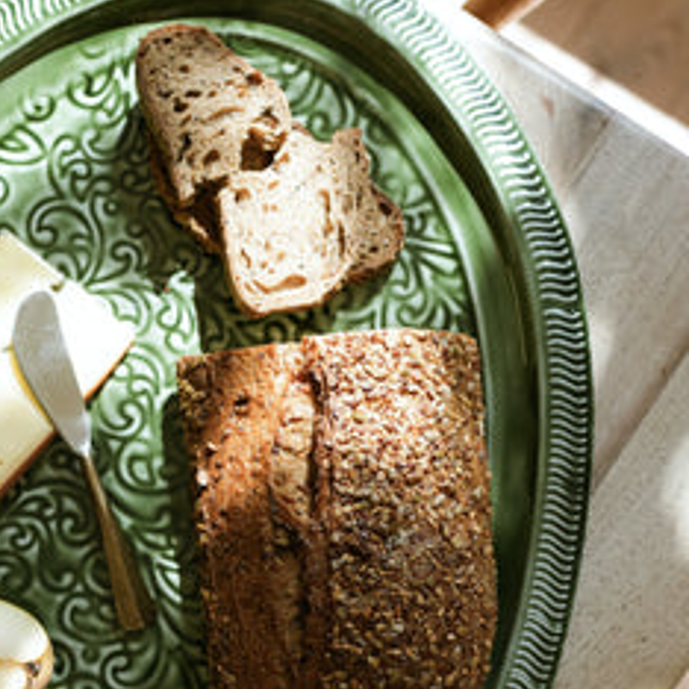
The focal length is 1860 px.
In this picture, how far from the camera is the green enamel platter at pixel (39, 543)? Answer: approx. 68.8 cm
In this picture, how far from the camera is the cheese knife at pixel (78, 437)? Answer: approx. 68.0 cm
In this picture, how far from the camera is the seeded bread crust at pixel (343, 543)? Answer: approx. 63.6 cm
In this picture, how far from the camera is pixel (401, 522)? Answer: approx. 63.6 cm
In this picture, how far from the camera is pixel (195, 463)? Answer: approx. 67.6 cm
In this picture, how far from the camera is pixel (396, 410)? Answer: approx. 64.7 cm
the depth at pixel (434, 163)? Answer: approx. 69.2 cm
